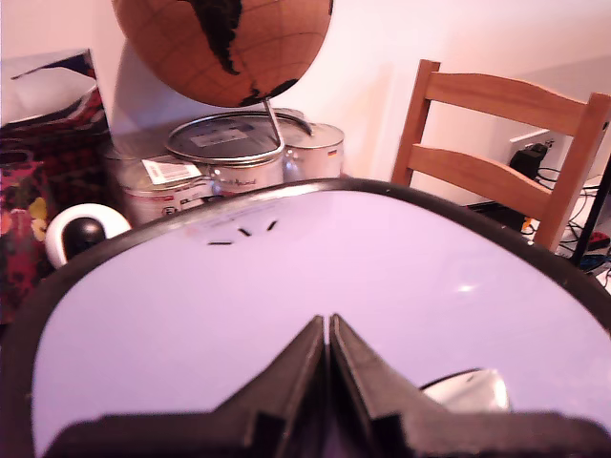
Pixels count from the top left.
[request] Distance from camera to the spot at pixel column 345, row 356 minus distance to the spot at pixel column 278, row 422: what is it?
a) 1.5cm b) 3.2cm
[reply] b)
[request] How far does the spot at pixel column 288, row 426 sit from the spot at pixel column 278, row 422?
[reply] 0.6cm
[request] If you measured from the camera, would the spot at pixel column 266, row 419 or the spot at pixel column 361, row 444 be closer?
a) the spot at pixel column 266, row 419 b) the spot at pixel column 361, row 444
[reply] a)
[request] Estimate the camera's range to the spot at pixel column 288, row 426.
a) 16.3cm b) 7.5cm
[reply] b)
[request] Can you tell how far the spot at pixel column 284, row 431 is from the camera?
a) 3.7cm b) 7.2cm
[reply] b)
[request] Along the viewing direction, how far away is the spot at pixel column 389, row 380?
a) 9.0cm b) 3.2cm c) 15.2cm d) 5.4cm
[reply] a)
